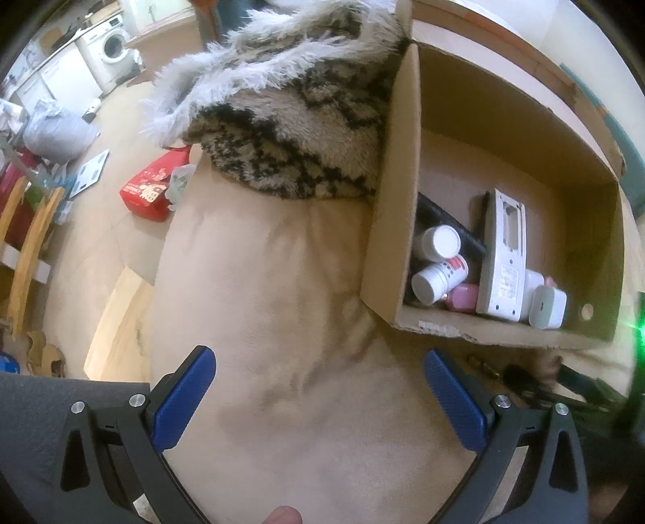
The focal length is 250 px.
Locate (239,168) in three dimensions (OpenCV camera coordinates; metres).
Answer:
(-0.077, -0.101, 0.212)

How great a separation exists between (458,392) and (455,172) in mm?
208

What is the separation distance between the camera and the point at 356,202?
22.4 centimetres

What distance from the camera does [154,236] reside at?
70.9cm

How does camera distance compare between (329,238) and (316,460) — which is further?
(329,238)

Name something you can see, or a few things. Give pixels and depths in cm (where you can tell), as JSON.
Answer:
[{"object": "black stick", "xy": [461, 232]}, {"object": "beige cushion", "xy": [282, 323], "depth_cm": 18.6}, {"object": "open cardboard box", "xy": [387, 242]}, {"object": "white charger", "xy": [546, 306]}, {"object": "red bag", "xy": [149, 190], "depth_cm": 65.8}, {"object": "battery", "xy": [484, 367], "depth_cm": 17.9}]

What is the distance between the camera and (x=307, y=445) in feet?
0.513

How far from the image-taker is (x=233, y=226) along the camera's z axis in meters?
0.212

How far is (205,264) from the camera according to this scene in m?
0.201

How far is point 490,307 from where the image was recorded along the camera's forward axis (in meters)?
0.169

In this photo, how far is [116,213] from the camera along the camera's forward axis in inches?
29.19

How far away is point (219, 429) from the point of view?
15.6 cm

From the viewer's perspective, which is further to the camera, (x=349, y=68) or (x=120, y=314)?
(x=120, y=314)

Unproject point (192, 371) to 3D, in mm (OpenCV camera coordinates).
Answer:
(-50, 38, 83)

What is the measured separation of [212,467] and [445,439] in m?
0.198

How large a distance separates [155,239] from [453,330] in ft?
2.882

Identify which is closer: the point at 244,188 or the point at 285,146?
the point at 285,146
